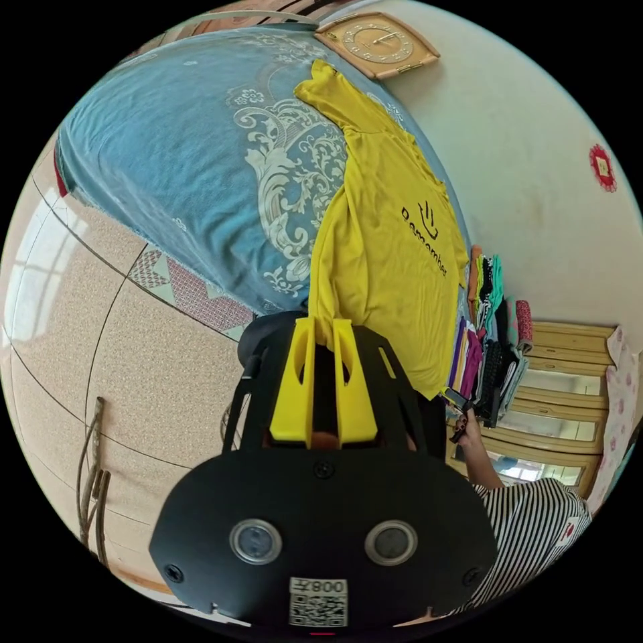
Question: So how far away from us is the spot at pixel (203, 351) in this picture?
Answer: 78.5 cm or so.

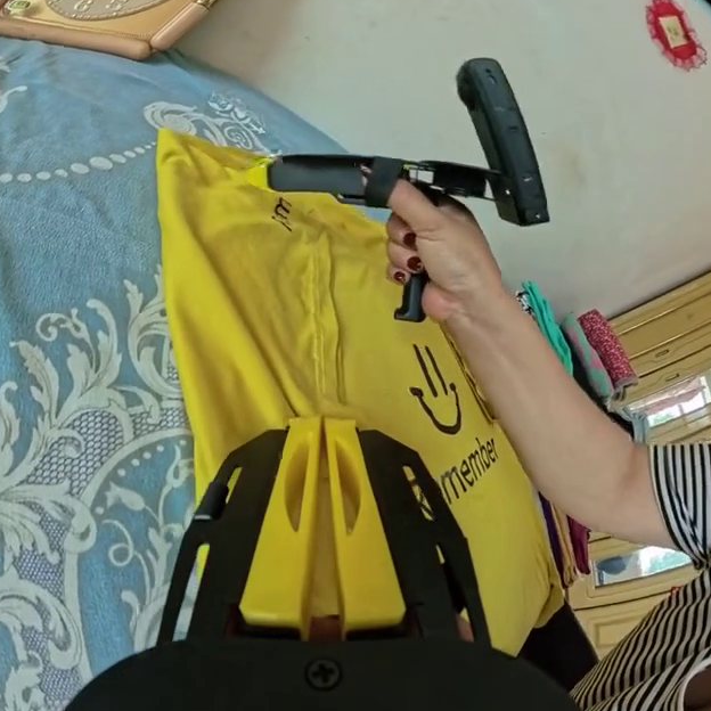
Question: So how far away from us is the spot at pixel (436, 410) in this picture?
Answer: 50.5 cm or so.

